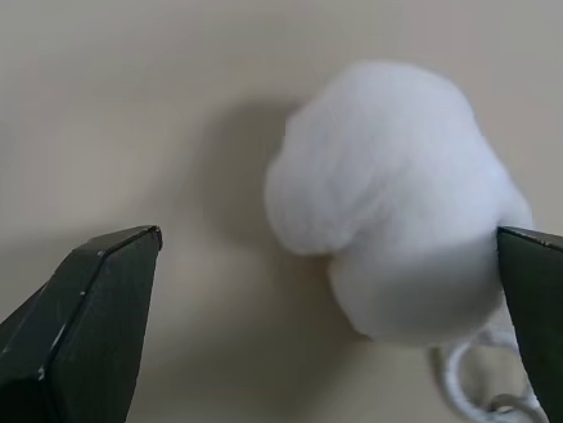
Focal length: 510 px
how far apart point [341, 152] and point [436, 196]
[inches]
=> Approximately 0.8 in.
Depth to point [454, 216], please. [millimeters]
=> Approximately 93 mm.
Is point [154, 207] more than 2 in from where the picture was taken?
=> Yes.
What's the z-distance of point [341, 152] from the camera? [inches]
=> Approximately 3.8 in.
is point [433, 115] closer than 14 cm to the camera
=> Yes.
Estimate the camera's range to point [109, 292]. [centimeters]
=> Approximately 7.5 cm.
